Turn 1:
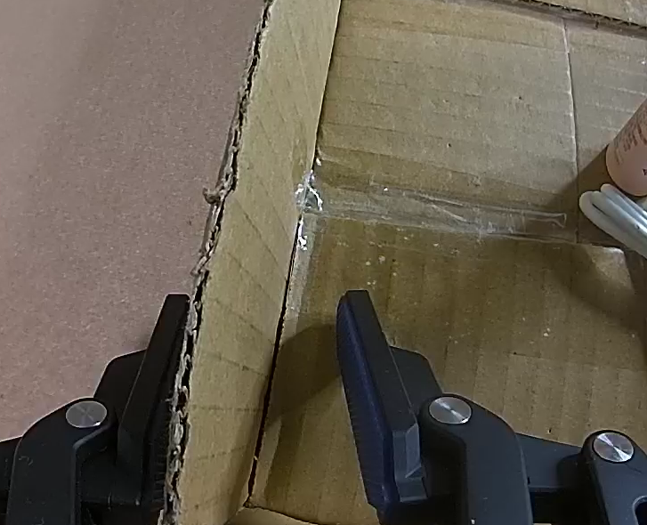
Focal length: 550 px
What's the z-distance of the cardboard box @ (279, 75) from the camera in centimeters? 10.1
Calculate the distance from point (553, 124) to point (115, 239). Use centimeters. 13.2
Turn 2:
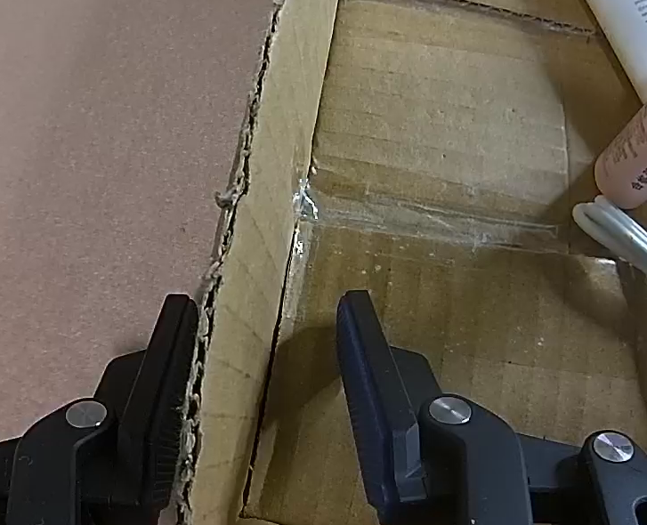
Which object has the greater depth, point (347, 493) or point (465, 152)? point (465, 152)
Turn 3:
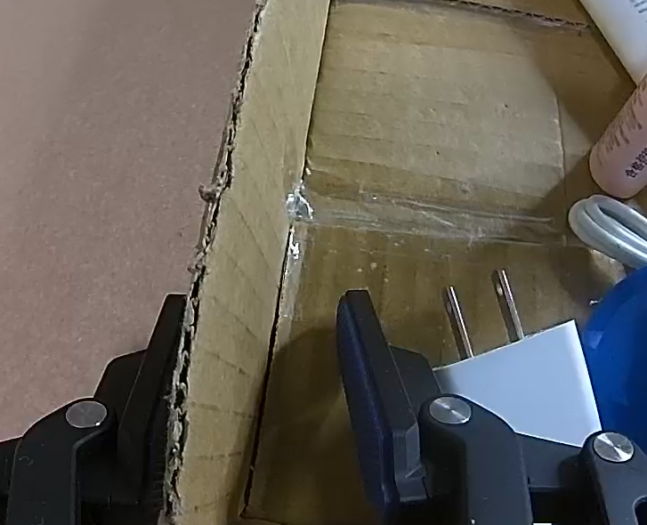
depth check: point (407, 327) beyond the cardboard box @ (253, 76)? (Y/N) Y
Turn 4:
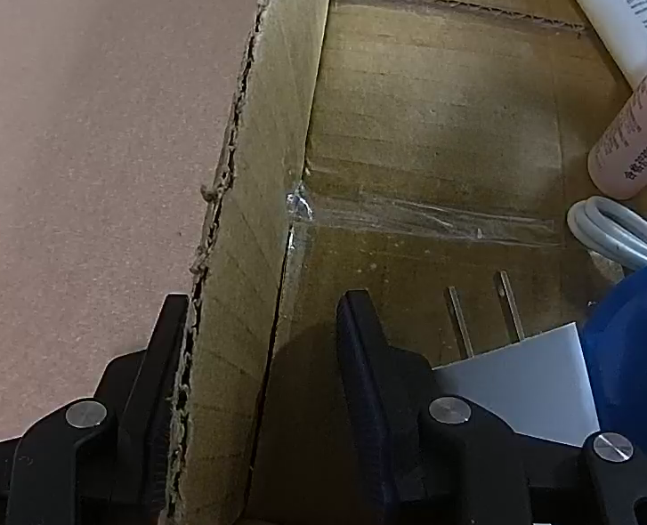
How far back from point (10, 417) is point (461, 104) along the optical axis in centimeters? 3.1
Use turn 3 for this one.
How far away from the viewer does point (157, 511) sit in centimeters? 7.2
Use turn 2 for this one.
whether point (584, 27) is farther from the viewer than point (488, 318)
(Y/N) Y
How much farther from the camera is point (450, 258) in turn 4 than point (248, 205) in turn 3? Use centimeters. 4.5
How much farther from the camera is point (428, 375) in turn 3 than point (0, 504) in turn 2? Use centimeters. 3.1
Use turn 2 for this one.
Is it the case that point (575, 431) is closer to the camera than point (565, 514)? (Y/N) N
